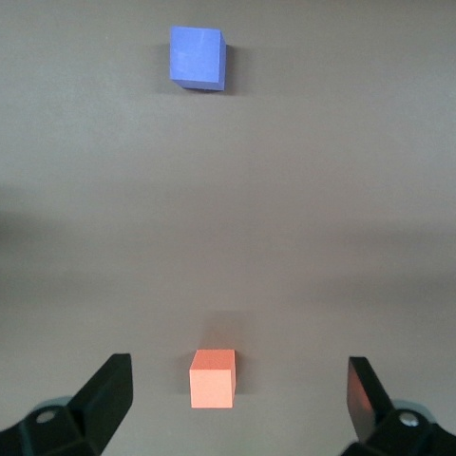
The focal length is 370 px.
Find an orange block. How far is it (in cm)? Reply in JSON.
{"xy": [213, 366], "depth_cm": 54.2}
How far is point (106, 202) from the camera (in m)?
0.535
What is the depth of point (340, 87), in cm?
50.5
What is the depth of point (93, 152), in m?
0.520
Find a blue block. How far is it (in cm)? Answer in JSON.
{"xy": [199, 49], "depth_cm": 43.8}
